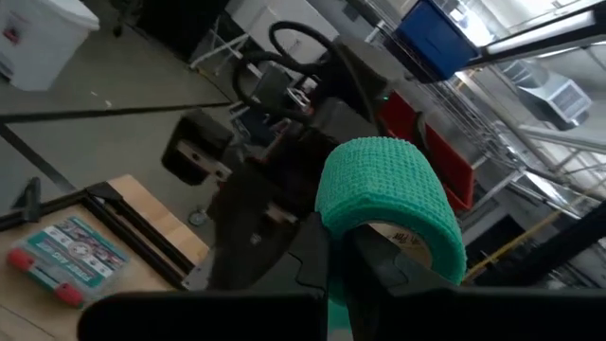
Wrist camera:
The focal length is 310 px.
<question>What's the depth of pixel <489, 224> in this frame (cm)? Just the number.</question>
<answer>447.0</answer>
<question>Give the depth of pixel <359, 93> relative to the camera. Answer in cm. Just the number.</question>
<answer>24.7</answer>
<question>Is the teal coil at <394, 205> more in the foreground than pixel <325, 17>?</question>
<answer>Yes.</answer>
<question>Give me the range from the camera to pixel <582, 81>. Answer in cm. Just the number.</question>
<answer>321.0</answer>
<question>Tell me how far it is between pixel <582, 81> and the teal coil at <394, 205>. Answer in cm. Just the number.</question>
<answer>438.1</answer>
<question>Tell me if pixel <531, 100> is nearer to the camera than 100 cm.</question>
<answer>No.</answer>
